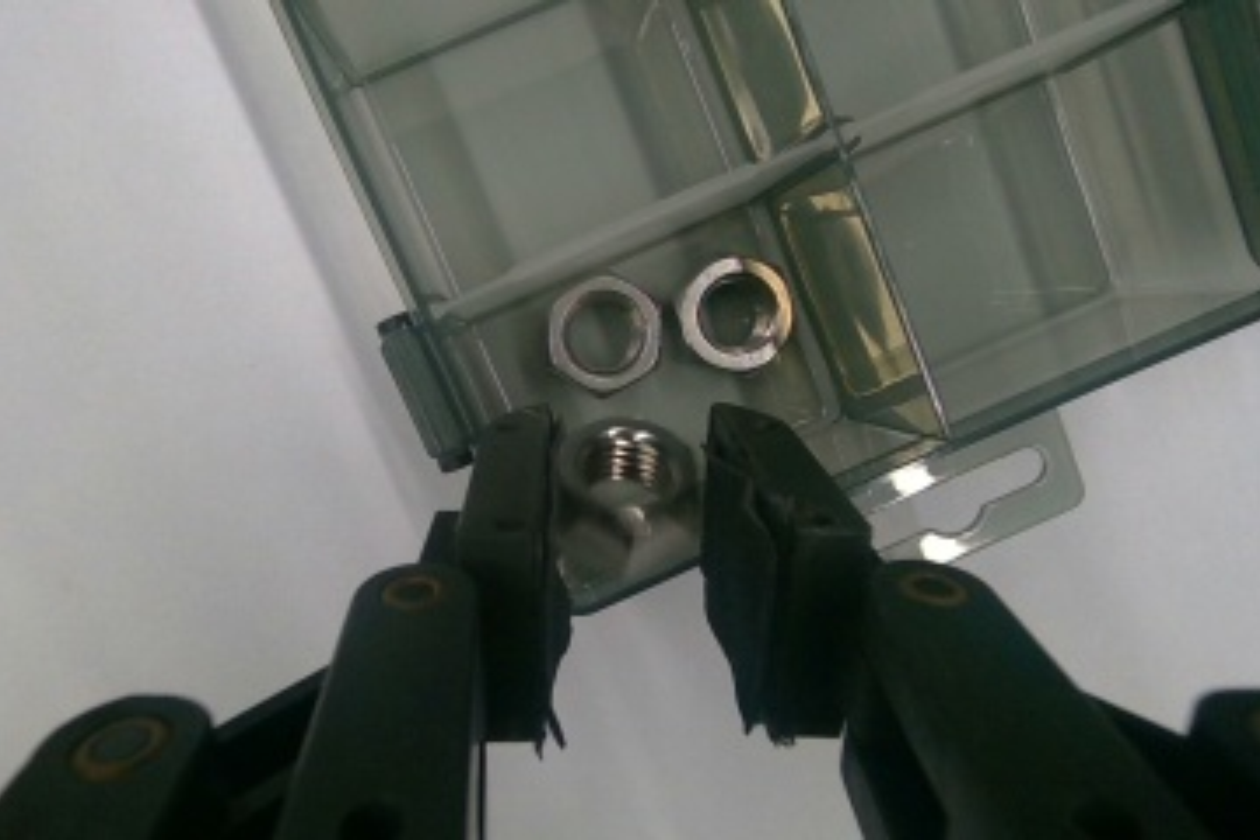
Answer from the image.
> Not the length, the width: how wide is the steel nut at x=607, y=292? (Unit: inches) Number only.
0.8
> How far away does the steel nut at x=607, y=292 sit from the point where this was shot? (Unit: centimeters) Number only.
13.6
